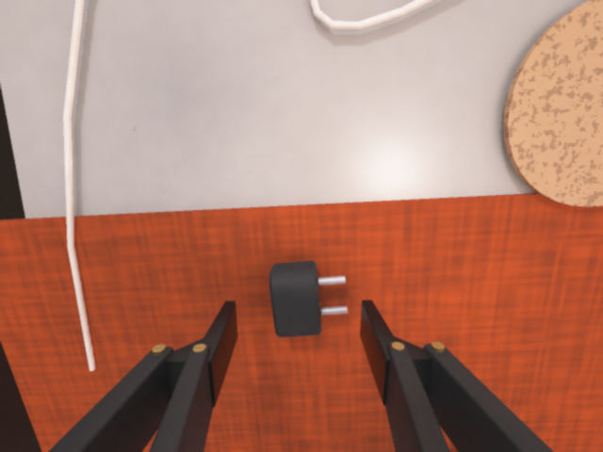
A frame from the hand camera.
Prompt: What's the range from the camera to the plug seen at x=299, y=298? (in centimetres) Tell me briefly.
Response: 15.7 cm.

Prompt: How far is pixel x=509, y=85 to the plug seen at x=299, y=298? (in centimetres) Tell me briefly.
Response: 15.5 cm or so.

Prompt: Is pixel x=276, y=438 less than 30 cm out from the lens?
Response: Yes.

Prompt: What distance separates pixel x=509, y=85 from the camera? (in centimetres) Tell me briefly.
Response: Looks like 15.5 cm.

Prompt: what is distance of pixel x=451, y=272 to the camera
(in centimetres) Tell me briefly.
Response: 18.0 cm or so.

